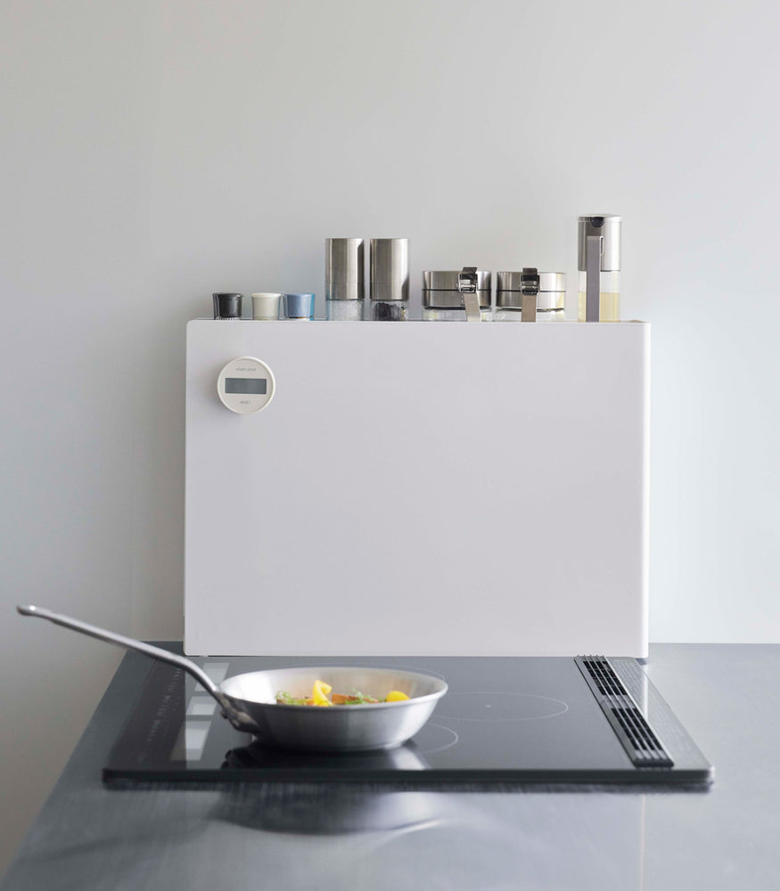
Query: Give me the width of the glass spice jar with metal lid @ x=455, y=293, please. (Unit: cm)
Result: Somewhere near 8.7 cm.
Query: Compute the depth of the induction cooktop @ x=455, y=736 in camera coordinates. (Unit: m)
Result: Its depth is about 1.848 m.
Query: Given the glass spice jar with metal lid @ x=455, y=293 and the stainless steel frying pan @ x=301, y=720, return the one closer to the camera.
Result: The stainless steel frying pan.
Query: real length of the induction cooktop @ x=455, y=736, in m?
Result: It measures roughly 0.577 m.
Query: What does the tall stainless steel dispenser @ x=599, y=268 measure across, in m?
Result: About 0.051 m across.
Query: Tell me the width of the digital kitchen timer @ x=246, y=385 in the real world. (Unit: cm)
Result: Probably around 7.0 cm.
